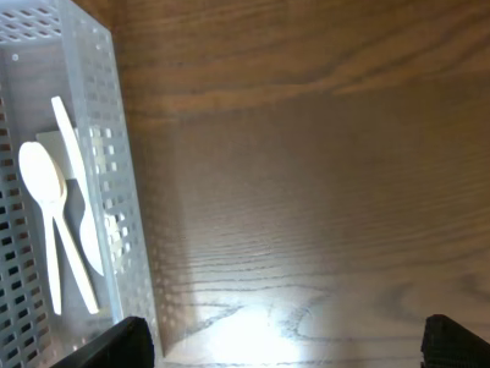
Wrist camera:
Prompt: Based on this wrist cam shot, is the white spoon @ <43, 177> left of where the TCP is now? True or false?
Response: True

Prompt: How far does the hand have to reach forward to get level with the white spoon @ <43, 177>, in m?
Response: 0.25 metres

